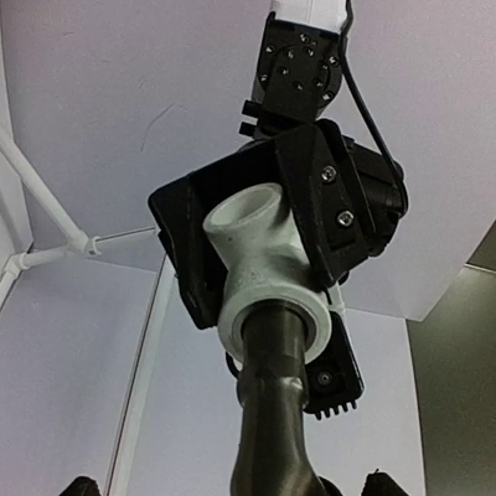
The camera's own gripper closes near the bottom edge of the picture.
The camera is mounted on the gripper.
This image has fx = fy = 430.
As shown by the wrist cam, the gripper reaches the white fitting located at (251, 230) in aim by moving up.
